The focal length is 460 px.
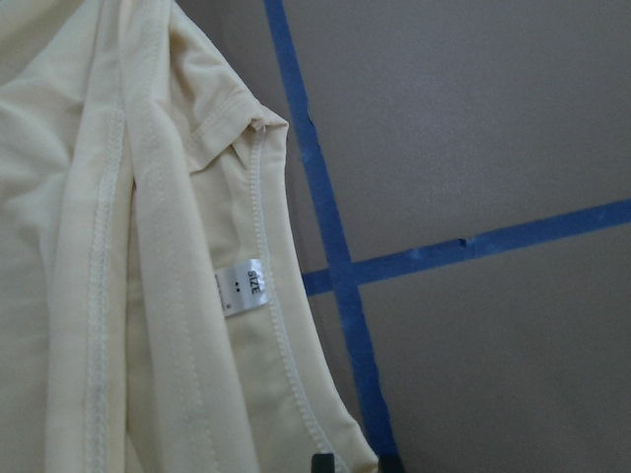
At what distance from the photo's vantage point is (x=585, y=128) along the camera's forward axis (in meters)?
0.204

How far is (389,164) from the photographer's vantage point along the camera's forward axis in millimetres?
208

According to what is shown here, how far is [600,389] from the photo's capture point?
16.2 cm

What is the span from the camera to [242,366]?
17.7cm

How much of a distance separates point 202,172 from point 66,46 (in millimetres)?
103

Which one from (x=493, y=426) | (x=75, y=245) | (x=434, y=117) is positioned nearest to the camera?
(x=493, y=426)

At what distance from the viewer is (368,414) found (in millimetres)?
168

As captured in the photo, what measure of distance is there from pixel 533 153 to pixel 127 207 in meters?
0.182

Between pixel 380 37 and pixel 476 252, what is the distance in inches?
4.92

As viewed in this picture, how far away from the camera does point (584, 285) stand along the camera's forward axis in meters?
0.177

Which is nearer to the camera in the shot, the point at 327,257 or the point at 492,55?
the point at 327,257

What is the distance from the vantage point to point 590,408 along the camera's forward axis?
0.160m

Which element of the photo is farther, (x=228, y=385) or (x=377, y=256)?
(x=377, y=256)

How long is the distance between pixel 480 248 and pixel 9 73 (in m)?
0.255

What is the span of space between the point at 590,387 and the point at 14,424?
219mm

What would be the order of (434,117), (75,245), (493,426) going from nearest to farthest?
(493,426)
(75,245)
(434,117)

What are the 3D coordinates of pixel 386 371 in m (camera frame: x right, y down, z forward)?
(0.027, 0.052, 0.173)

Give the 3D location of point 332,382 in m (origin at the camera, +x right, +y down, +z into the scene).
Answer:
(0.006, 0.056, 0.172)

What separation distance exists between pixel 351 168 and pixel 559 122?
0.317 feet

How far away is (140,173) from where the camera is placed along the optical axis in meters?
0.200

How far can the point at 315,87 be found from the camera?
23.0 cm

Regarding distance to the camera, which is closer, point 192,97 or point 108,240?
point 108,240

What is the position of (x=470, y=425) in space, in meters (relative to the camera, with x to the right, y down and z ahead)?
(0.055, 0.068, 0.163)
